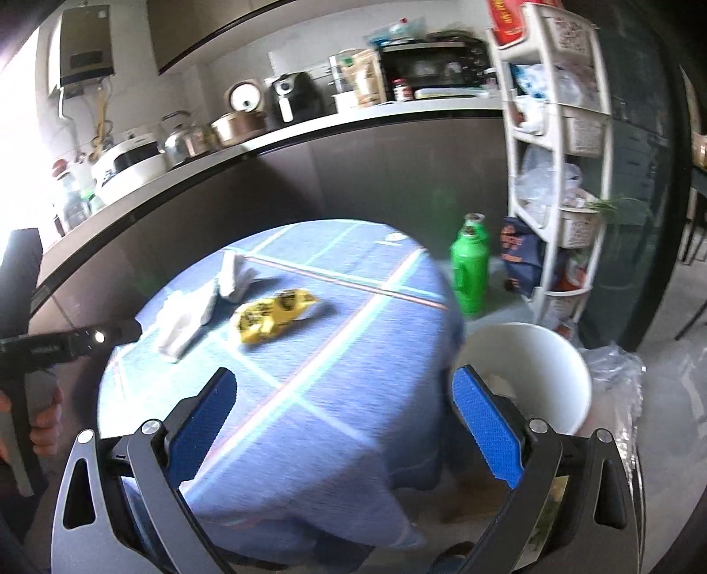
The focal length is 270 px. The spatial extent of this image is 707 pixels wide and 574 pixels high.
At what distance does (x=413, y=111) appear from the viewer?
848 mm

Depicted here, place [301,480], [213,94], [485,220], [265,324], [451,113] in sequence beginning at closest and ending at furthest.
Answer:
1. [301,480]
2. [265,324]
3. [451,113]
4. [485,220]
5. [213,94]

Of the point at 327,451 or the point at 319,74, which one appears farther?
the point at 319,74

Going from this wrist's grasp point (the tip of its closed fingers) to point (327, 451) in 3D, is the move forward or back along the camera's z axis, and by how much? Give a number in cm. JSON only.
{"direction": "forward", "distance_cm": 4.5}

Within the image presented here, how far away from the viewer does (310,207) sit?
1190mm

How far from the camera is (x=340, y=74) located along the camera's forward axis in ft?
3.26

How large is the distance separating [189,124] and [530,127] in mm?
1387

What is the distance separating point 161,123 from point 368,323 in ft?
4.56

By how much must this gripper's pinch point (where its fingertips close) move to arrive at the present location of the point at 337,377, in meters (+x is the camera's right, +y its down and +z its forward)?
(-0.008, 0.033, 0.098)

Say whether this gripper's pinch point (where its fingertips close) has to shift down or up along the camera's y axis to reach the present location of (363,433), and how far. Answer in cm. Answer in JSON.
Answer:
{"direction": "down", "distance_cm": 6.2}

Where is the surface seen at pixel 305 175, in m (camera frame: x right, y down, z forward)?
(-0.179, -0.534, 1.105)

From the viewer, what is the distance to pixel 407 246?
378mm

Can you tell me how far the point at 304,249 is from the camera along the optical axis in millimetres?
451

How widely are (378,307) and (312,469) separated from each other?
0.576 ft

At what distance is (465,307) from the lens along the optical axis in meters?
0.94

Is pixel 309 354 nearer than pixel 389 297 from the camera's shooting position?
Yes

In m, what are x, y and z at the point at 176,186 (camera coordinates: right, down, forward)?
(-0.558, -0.366, 0.716)

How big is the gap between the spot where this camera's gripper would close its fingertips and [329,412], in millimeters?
91

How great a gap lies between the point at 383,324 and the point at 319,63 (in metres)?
1.63

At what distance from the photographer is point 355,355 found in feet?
0.80

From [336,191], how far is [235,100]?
88.4 cm

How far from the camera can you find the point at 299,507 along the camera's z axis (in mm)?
149

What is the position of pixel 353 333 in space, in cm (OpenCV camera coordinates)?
(0.7, 3.5, 26.8)

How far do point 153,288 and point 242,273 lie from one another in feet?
1.60

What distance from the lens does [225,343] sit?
302 mm

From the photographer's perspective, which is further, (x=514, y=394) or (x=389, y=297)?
(x=514, y=394)

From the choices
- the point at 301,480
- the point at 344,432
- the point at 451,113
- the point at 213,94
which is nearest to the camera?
the point at 301,480
